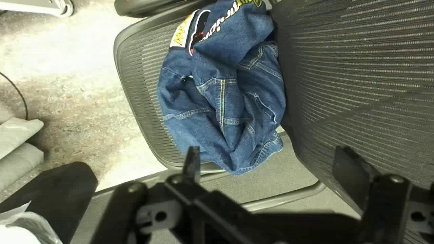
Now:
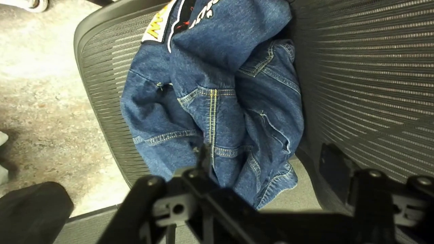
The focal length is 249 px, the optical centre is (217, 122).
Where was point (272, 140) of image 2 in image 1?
[262, 114]
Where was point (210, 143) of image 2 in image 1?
[220, 116]
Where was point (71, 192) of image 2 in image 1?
[95, 170]
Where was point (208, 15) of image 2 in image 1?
[217, 30]
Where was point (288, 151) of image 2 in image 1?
[275, 122]
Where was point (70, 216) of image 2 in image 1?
[95, 190]
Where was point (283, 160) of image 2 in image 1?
[271, 129]
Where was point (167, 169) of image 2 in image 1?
[190, 136]
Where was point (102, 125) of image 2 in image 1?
[134, 109]
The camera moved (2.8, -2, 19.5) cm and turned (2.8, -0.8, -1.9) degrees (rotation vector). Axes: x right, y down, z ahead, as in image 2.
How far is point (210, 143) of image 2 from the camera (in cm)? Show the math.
Match in image 1: (220, 116)
Lens distortion: small
With the camera's turn undone = (220, 116) rotated by (-2.8, 0.8, 1.9) degrees = (223, 128)
Shift in y = 128 - 143 = -15 px
Pixels from centre = 128 - 122 = 6 px
Depth = (focal length * move down - pixels from centre * move ahead) / shift = (249 * (-2) - 6 * 19.5) / (-15) = (-498 - 117) / (-15) = -615 / (-15) = 41.0 cm
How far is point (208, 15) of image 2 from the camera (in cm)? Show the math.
Match in image 1: (217, 30)
Lens distortion: small
With the camera's turn undone = (217, 30) rotated by (-2.8, 0.8, 1.9) degrees = (223, 44)
Shift in y = 44 - 15 = 29 px
Pixels from centre = 44 - 122 = -78 px
Depth = (focal length * move down - pixels from centre * move ahead) / shift = (249 * (-2) - (-78) * 19.5) / 29 = (-498 - (-1521)) / 29 = 1023 / 29 = 35.3 cm
